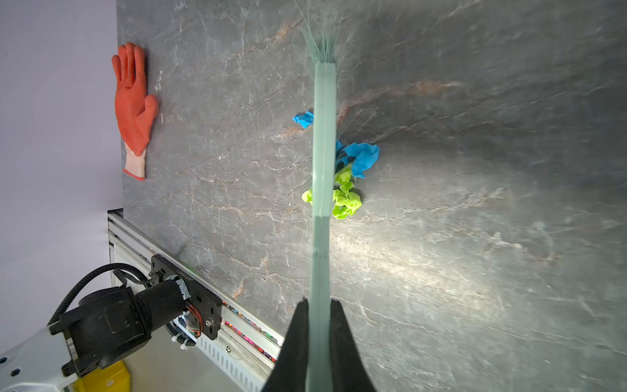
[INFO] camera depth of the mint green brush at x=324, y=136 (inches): 3.8
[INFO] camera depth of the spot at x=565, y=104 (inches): 5.7
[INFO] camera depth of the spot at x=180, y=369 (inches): 17.4
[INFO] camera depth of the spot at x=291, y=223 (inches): 10.5
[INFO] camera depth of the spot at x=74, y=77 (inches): 17.1
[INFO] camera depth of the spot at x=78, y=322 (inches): 11.0
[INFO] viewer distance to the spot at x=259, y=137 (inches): 10.9
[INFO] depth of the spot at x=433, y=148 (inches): 7.2
